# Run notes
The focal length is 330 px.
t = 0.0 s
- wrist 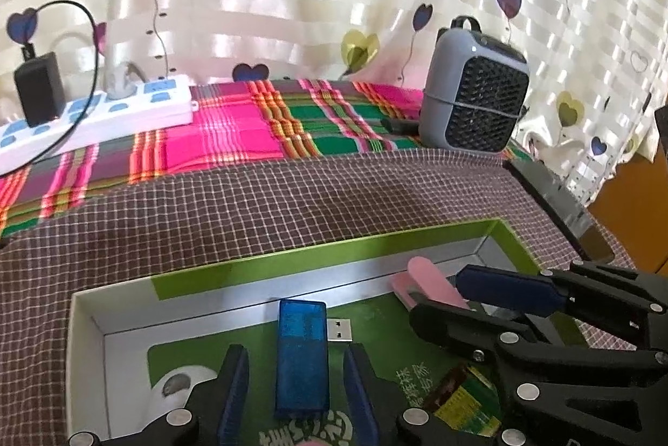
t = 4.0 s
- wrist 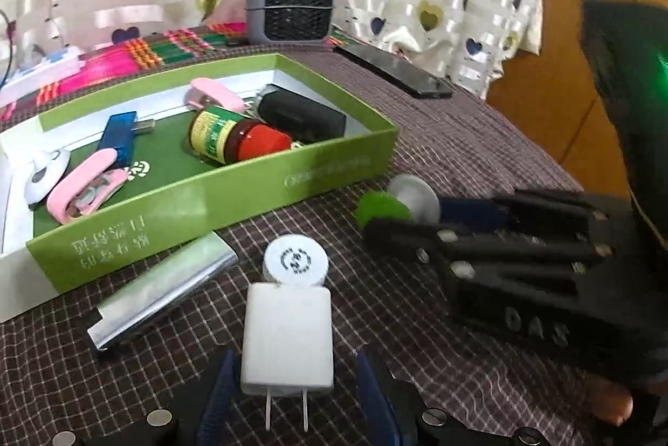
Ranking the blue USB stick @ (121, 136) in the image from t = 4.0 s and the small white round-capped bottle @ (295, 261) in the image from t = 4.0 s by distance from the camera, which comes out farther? The blue USB stick.
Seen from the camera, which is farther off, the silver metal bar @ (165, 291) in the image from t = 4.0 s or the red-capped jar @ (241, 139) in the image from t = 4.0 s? The red-capped jar.
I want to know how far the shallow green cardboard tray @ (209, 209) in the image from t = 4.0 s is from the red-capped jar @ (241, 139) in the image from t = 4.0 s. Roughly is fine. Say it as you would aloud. Forty-six millimetres.
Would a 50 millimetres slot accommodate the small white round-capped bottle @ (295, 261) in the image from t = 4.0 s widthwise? Yes.
